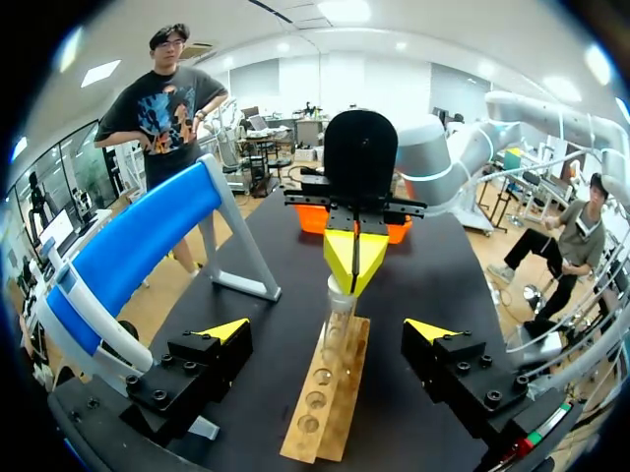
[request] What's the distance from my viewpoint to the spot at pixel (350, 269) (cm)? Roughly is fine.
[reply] 13
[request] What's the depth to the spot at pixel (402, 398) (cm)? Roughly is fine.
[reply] 24
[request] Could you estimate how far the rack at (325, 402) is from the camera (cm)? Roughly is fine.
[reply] 18
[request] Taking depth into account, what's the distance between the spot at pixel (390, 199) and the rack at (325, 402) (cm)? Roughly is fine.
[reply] 22
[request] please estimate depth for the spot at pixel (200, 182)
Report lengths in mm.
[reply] 227
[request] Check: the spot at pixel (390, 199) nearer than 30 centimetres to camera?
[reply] yes
